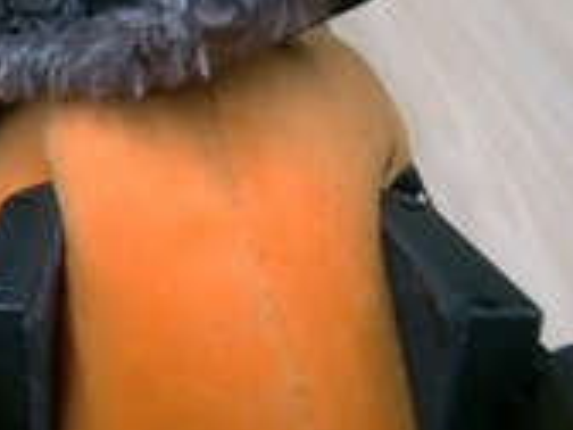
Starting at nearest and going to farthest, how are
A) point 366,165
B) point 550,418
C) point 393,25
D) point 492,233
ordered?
1. point 550,418
2. point 366,165
3. point 492,233
4. point 393,25

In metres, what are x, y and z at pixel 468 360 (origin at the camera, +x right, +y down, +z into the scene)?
(0.016, 0.013, 0.073)

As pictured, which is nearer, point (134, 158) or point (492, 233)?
point (134, 158)

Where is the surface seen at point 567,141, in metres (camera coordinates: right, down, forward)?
(0.100, -0.027, 0.295)

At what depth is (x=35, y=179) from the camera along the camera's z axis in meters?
0.084

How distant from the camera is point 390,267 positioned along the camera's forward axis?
8.6cm

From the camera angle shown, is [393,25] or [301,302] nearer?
[301,302]

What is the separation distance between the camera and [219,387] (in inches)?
2.85

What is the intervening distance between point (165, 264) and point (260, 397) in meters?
0.016

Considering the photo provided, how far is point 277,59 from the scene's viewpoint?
0.293 ft

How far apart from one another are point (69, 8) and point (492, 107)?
229mm

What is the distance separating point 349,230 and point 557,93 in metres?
0.249

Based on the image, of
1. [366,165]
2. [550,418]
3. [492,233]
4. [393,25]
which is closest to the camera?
[550,418]

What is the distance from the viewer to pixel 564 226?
271 millimetres

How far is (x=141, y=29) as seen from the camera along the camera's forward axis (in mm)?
79

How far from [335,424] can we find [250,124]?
0.106 ft

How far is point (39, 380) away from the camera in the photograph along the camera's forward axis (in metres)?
0.067

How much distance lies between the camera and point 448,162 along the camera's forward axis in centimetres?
27.7

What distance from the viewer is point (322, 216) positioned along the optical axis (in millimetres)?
82

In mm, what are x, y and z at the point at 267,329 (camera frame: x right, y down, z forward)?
(-2, 11, 75)

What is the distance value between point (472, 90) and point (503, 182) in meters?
0.044
